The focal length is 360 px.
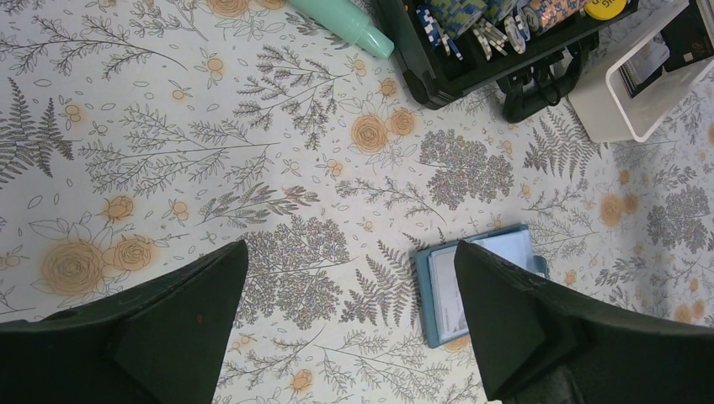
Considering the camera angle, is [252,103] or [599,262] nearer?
[252,103]

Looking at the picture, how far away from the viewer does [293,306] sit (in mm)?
338

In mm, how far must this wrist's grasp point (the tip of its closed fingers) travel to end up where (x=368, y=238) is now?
218

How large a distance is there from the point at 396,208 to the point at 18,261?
1.038 feet

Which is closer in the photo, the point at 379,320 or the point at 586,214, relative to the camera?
the point at 379,320

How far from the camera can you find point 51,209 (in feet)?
0.906

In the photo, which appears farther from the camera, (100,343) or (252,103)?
(252,103)

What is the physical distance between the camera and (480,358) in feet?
0.398

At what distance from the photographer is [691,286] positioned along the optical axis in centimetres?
55.1

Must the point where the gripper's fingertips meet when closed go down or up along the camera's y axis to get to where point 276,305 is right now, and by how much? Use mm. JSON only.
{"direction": "down", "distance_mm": 73}

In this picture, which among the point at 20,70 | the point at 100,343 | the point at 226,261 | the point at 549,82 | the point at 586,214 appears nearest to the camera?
the point at 100,343

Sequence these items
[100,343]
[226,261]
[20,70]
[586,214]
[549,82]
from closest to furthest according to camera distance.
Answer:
[100,343] < [226,261] < [20,70] < [549,82] < [586,214]

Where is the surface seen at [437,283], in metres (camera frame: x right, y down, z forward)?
(0.082, 0.080, 0.377)

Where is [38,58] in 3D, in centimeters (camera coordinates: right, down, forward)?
(-24.7, -11.4, 27.7)

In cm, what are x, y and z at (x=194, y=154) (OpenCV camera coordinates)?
(-14.3, -4.5, 31.3)

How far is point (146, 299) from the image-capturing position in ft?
0.276

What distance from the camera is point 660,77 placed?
20.48 inches

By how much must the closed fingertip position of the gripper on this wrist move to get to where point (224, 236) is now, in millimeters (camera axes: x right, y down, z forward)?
(-116, 8, 170)

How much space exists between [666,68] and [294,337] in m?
0.633

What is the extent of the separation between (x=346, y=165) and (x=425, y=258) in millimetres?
127

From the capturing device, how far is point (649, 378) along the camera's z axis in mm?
54

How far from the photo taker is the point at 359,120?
1.207 ft

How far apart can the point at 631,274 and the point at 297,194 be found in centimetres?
48.3

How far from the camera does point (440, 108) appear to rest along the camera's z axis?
40.2 centimetres

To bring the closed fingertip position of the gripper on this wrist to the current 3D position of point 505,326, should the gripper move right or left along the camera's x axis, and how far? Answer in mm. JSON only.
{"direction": "right", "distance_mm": 43}

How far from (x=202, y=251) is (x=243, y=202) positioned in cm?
5.5
